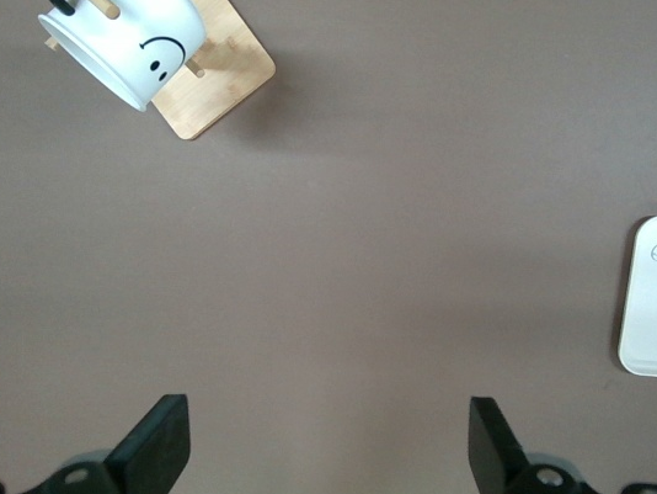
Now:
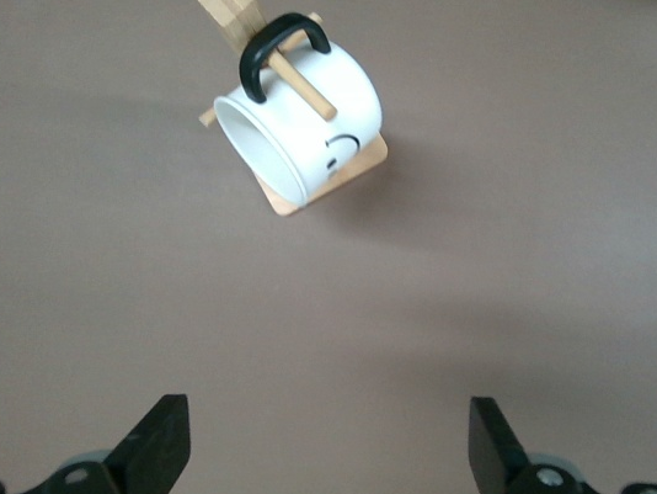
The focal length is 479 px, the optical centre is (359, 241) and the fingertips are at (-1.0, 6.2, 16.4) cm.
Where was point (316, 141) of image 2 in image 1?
[131, 45]
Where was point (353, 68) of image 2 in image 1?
out of view
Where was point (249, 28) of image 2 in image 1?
out of view
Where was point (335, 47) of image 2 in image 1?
out of view
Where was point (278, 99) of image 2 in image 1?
[84, 8]
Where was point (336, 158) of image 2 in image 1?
[158, 61]
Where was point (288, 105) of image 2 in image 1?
[96, 13]
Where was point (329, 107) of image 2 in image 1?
[109, 5]
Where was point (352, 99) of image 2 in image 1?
[159, 2]
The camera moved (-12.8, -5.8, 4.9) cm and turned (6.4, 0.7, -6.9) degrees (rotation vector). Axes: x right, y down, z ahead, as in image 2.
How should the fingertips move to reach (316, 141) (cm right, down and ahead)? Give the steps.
Same point in image 1: (131, 45)
Lens distortion: small
With the camera's turn undone = (131, 45) rotated by (-6.4, -0.7, 6.9) degrees = (155, 79)
Shift in x = 155 − 316 = -161 px
Pixels from centre = 155 − 359 = -204 px
Depth = (focal length × move right − pixels from centre × move ahead) / shift = (479 × (-12.8) − (-204) × 4.9) / (-161) = (-6131.2 − (-999.6)) / (-161) = -5131.6 / (-161) = 31.9 cm
Right of the camera = (x − centre x) × depth / focal length = (316 − 359) × 31.9 / 479 = -2.9 cm
Down from the camera = (y − centre y) × depth / focal length = (141 − 241) × 31.9 / 479 = -6.7 cm
Offset = (right, down, depth) − fingertips = (-2.9, -6.7, 31.9) − (-1.0, 6.2, 16.4) = (-1.9, -12.9, 15.5) cm
Between the fingers? no
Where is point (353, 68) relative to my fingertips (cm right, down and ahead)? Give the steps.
Same point in image 1: out of view, so can't triangulate
Estimated depth ≈ 31.9 cm
Right of the camera = (x − centre x) × depth / focal length = (353 − 359) × 31.9 / 479 = -0.4 cm
Down from the camera = (y − centre y) × depth / focal length = (68 − 241) × 31.9 / 479 = -11.5 cm
Offset = (right, down, depth) − fingertips = (-0.4, -11.5, 31.9) − (-1.0, 6.2, 16.4) = (0.6, -17.7, 15.5) cm
Between the fingers? no
